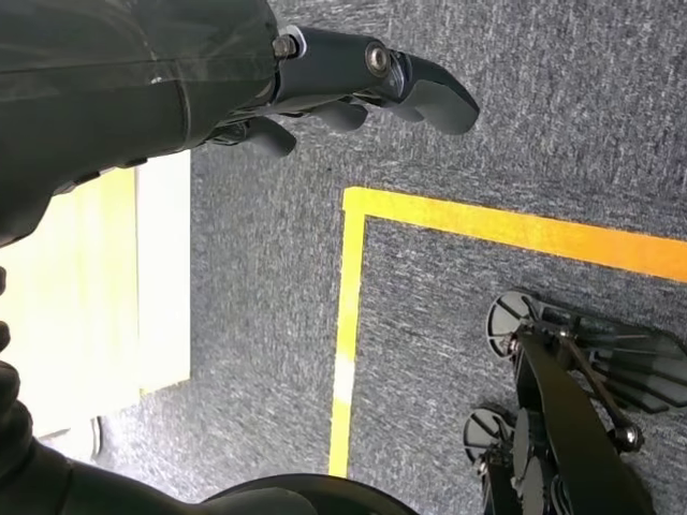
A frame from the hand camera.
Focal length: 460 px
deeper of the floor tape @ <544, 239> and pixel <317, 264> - pixel <317, 264>
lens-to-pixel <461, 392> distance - 559 mm
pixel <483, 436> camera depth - 545 mm
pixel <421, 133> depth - 539 mm
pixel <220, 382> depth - 867 mm
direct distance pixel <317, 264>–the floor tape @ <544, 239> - 321 mm
